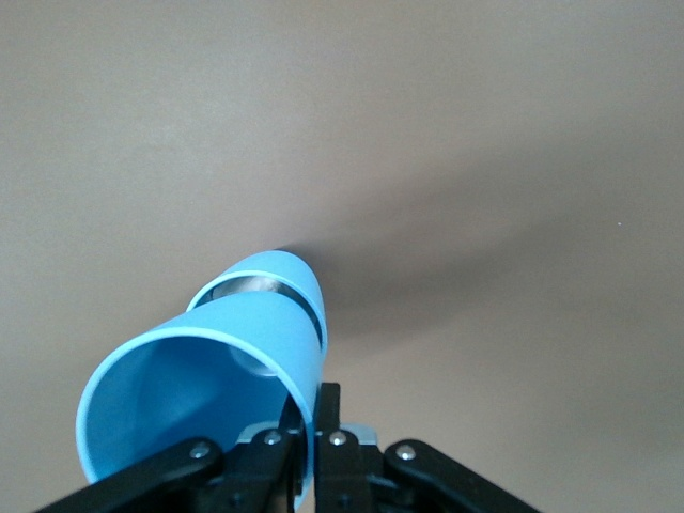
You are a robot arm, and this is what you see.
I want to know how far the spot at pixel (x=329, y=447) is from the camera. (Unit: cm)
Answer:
The camera is 11.3 cm from the spot at pixel (x=329, y=447).
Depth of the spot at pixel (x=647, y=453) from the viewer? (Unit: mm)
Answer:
Roughly 371 mm.
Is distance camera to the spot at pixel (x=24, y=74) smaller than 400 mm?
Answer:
Yep.
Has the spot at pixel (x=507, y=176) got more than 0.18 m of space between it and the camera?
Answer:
Yep.
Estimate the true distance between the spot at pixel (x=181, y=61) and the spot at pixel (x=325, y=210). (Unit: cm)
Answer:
Approximately 14.3 cm.
